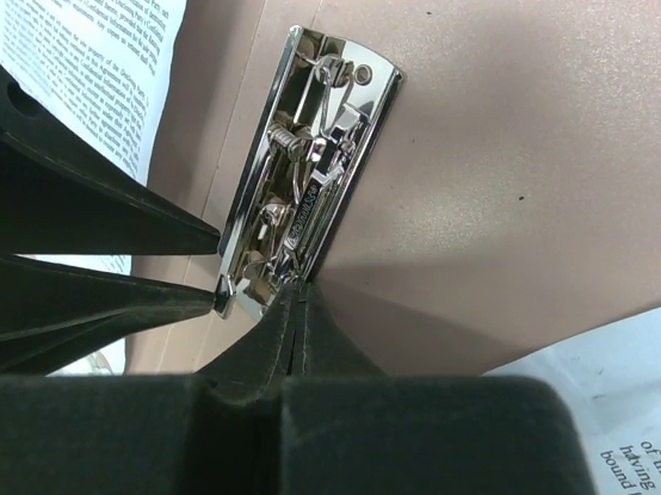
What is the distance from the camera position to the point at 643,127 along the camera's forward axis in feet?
0.306

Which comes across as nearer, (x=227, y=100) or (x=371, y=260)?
(x=371, y=260)

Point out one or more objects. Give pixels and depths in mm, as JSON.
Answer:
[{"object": "folder", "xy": [508, 125], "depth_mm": 109}]

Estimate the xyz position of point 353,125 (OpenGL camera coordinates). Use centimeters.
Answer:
(0.6, 3.4, -13.1)

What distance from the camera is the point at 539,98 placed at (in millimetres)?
104

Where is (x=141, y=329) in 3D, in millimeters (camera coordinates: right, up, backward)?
(-61, -27, -151)

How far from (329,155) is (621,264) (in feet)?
0.257

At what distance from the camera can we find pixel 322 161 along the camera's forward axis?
13.9 cm

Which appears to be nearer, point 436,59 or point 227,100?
point 436,59

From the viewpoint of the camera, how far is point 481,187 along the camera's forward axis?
0.115 meters

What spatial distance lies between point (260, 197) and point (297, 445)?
0.416ft

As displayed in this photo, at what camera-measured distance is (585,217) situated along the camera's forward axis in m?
0.103

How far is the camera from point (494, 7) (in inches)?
4.17

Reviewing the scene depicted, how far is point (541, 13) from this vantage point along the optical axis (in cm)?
10.1

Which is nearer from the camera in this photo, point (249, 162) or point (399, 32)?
point (399, 32)

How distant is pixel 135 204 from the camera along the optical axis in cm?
14.5

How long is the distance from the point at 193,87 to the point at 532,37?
0.392 ft
